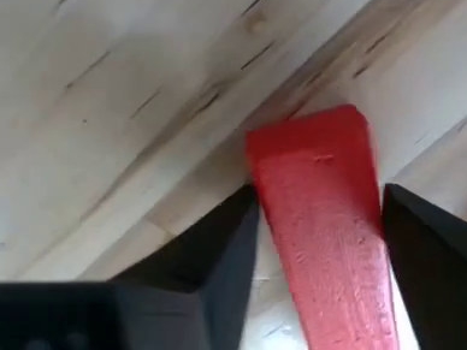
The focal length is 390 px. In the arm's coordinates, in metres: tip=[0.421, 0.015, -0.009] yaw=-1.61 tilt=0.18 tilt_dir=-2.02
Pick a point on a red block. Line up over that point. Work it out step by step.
Red block: pixel (314, 194)
Going straight down, the gripper lands at: (325, 202)
Error right in the image ~ -0.007 m
Error up in the image ~ 0.012 m
Image right, in the arm's axes = (cos(yaw), sin(yaw)) = (cos(-1.61), sin(-1.61)) = (-0.039, -0.999)
Image up, in the arm's axes = (-sin(yaw), cos(yaw)) = (0.999, -0.039)
Move = error right * image right + error up * image up = -0.007 * (-0.039, -0.999) + 0.012 * (0.999, -0.039) = (0.012, 0.007) m
New position = tip + move = (0.421, 0.015) + (0.012, 0.007) = (0.433, 0.022) m
Length of the move = sqrt(0.012**2 + 0.007**2) = 0.014 m
Lined up to begin with (within 0.02 m)? 0.014 < 0.02, so yes
